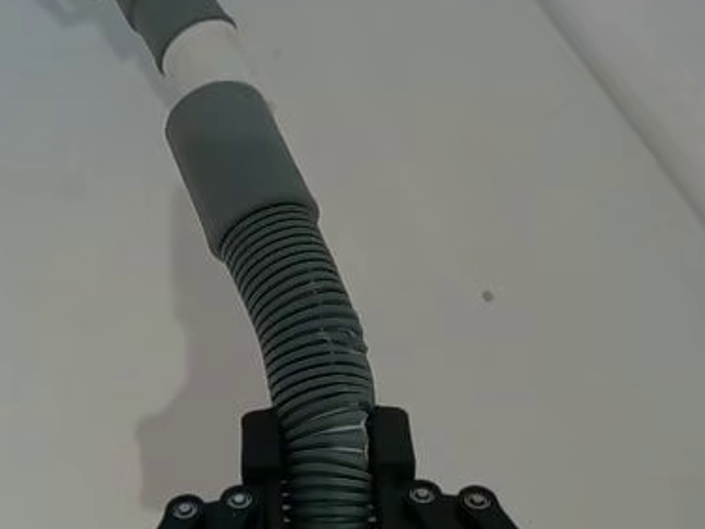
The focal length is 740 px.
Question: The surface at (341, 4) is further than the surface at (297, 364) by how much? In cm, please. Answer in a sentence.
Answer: The surface at (341, 4) is 21.3 centimeters farther back.

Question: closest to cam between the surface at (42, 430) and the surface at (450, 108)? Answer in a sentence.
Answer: The surface at (42, 430) sits closer.

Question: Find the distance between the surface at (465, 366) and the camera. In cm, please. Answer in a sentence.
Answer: The depth is 31.5 centimeters.

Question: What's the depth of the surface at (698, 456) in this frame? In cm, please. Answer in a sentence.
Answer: The surface at (698, 456) sits about 32.9 centimeters away.

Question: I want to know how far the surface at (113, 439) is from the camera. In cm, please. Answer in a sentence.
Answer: The surface at (113, 439) sits about 25.4 centimeters away.

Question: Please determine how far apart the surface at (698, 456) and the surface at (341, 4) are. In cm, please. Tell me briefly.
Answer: ~26.8 centimeters

